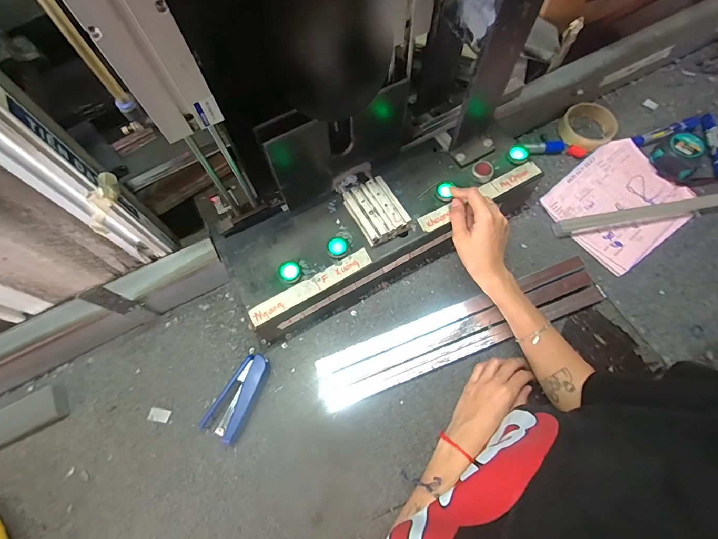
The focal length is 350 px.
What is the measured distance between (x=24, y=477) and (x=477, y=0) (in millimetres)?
762

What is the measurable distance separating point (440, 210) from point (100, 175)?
0.391 metres

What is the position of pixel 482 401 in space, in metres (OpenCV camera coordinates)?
(0.150, 0.161, 0.432)

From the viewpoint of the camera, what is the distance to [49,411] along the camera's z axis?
1.486 ft

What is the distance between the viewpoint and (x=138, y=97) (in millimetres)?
273

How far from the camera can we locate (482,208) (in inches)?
17.28

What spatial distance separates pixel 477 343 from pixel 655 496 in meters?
0.279

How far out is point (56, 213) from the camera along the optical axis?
347 mm

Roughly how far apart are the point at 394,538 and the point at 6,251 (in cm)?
45.6

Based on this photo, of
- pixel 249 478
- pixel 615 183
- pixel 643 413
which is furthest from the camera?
pixel 615 183

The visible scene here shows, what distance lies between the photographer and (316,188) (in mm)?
502

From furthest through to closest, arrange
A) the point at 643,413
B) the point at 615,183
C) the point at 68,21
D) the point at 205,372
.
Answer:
the point at 615,183
the point at 205,372
the point at 643,413
the point at 68,21

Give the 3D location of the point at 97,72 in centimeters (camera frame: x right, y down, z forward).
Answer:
(-18.5, -13.9, 24.9)

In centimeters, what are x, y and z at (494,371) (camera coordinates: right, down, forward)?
(17.2, 12.9, 45.1)

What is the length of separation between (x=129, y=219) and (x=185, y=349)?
0.663ft

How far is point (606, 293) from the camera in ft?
1.691

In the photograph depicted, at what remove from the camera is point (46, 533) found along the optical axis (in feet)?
1.367

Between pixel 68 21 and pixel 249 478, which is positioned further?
pixel 249 478

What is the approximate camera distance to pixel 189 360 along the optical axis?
19.47 inches

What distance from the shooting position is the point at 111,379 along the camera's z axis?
1.592 feet

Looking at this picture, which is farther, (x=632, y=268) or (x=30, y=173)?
(x=632, y=268)

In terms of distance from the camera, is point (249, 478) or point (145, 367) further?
point (145, 367)

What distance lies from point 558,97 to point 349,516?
0.682 meters
